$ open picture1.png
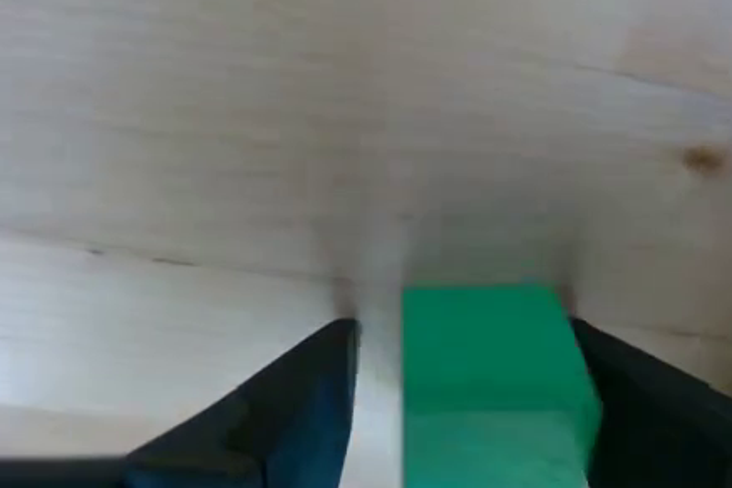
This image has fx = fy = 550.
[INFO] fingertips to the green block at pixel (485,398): 0.028 m
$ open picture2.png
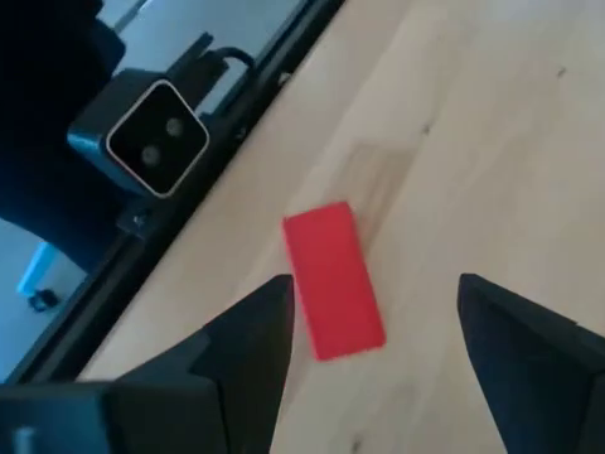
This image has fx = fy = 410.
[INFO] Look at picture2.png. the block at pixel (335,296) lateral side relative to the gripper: left
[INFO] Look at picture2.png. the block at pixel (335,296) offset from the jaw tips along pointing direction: 0.046 m
